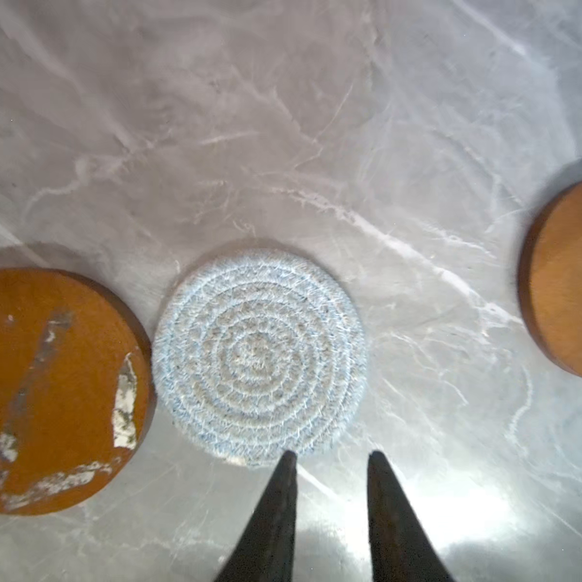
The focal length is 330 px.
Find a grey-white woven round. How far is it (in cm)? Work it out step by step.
Location: (259, 355)
Edge pixels: (154, 382), (363, 329)
Size in pixels = √((363 - 154)² + (382 - 329)²) = 216 px
Physical size ≈ 10.6 cm
Depth = focal length · physical size / size in pixels = 330 · 10.6 / 216 = 16.2 cm
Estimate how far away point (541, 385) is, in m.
0.19
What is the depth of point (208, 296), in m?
0.16
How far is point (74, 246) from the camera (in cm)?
16.3
